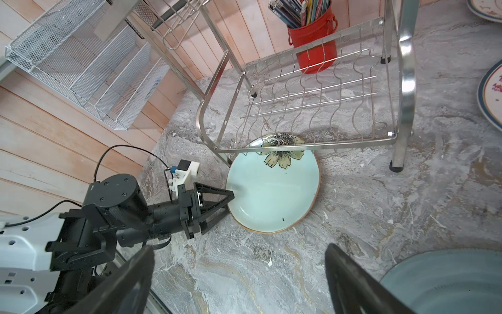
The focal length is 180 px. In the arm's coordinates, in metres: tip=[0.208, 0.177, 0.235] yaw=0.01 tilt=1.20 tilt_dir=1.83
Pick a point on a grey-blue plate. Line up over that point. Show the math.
Grey-blue plate: at (447, 281)
Where the gripper would land: (321, 281)
Offset right in the picture ≈ 0.125 m
Offset up in the picture ≈ -0.005 m
Picture right, in the arm's axes = (cos(yaw), sin(yaw)) = (cos(0.01), sin(0.01)) = (1.000, 0.010)
Picture up, in the arm's axes = (-sin(yaw), cos(yaw)) = (-0.010, 1.000)
Move = offset right * picture right + offset up * picture up = 0.125 * (1.000, 0.010) + (-0.005) * (-0.010, 1.000) = (0.125, -0.004) m
New position = tip + move = (0.208, 0.177) + (0.125, -0.004) = (0.333, 0.173) m
Length of the move = sqrt(0.125^2 + (-0.004)^2) = 0.125 m
Already lined up (within 0.02 m)? 0.125 >= 0.02, so no
